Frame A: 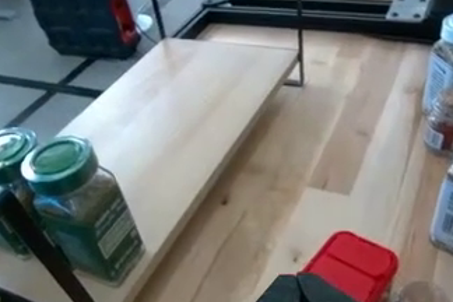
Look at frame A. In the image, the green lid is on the left.
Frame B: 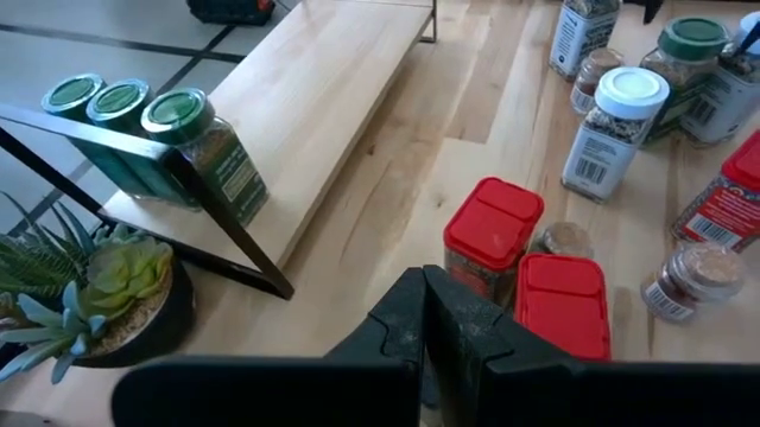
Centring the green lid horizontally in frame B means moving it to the left.
